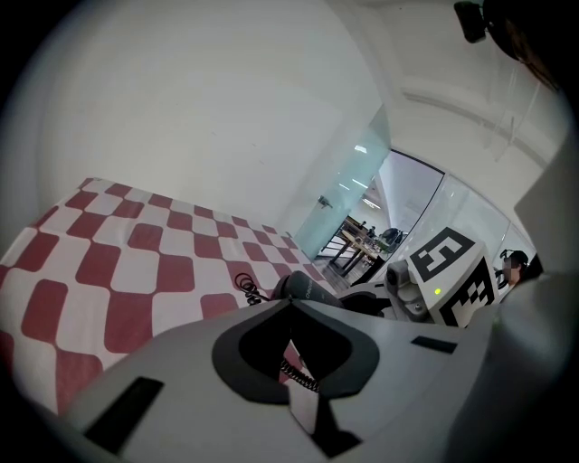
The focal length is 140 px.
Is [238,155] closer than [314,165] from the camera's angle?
Yes

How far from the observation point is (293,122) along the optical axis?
2.854 ft

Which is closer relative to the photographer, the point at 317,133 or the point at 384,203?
the point at 317,133

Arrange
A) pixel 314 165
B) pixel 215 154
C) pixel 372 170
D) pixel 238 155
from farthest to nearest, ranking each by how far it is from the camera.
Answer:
pixel 372 170, pixel 314 165, pixel 238 155, pixel 215 154

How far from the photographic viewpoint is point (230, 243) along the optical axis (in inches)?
14.12

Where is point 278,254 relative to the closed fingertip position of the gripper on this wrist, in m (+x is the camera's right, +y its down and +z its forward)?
(-0.044, 0.020, 0.350)

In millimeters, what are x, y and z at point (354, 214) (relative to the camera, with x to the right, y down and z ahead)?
(1509, -424, 2960)

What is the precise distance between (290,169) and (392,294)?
118.0cm

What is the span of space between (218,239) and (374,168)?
2193 mm

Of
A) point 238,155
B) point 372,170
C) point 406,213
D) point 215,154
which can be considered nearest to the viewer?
point 215,154

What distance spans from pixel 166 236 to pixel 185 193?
74.7cm

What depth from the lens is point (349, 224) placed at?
2876mm

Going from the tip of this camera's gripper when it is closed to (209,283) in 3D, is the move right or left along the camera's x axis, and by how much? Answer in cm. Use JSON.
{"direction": "left", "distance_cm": 15.5}

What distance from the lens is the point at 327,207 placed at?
1.621m

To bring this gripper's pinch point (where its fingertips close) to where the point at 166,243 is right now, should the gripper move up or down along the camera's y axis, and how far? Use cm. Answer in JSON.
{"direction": "up", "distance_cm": 3.1}

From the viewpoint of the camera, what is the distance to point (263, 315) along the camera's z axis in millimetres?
77

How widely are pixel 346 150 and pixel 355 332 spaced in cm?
163.5

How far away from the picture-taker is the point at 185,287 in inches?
7.45

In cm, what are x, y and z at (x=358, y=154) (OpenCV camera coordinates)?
(80.9, -91.5, 135.3)

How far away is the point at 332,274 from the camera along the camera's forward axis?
106.45 inches

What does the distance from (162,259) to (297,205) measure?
1.309 metres

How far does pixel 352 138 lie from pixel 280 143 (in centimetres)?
83.9

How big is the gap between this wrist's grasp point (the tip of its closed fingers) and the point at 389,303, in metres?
0.106

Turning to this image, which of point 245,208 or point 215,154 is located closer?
point 215,154

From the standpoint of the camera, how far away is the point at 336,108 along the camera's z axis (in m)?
0.926

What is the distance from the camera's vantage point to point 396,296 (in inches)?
4.52

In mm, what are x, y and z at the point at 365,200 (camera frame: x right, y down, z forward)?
(1704, -726, 2742)
